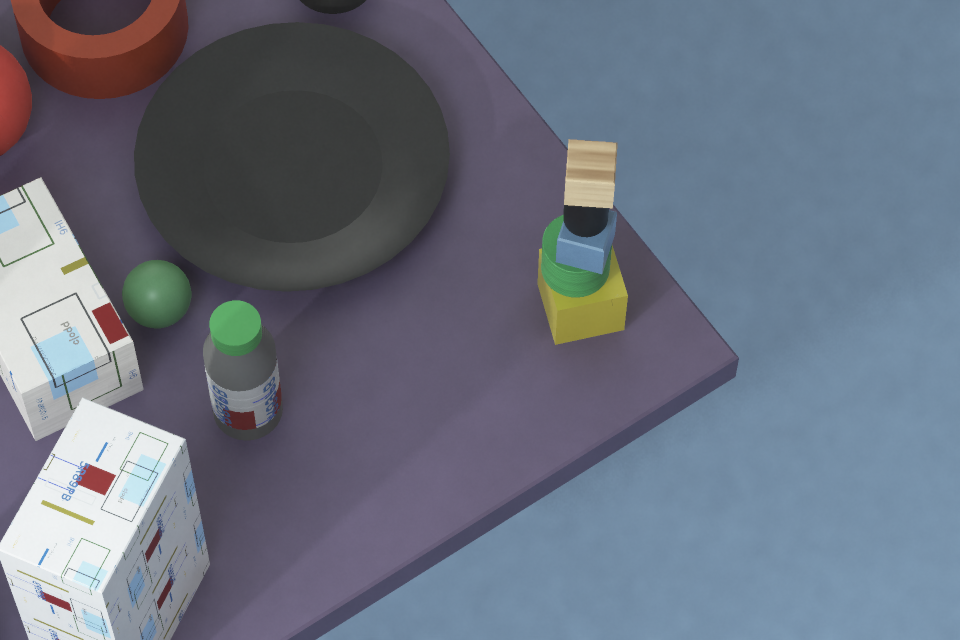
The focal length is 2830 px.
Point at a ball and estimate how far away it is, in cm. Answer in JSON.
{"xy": [156, 294], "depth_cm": 173.7}
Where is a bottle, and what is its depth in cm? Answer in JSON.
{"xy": [242, 372], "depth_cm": 166.1}
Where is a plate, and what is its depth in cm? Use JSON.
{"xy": [291, 156], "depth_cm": 182.7}
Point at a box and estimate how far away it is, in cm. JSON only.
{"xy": [55, 318], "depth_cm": 169.9}
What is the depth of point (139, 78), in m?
1.843
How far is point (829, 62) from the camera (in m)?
2.720
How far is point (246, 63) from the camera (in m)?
1.851
